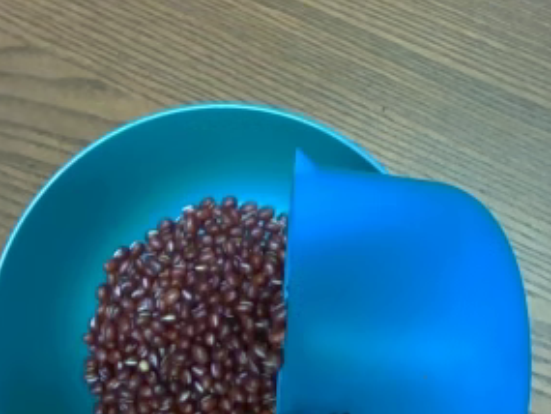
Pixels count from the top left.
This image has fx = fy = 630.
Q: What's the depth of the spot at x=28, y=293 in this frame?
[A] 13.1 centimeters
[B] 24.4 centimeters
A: B
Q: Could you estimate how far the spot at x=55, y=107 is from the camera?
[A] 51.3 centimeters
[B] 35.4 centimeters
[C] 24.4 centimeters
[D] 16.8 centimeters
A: B
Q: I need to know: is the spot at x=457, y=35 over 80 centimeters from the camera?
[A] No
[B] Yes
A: A
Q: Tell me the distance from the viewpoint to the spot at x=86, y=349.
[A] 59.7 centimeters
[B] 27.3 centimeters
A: B
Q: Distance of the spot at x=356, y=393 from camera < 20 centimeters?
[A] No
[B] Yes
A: B
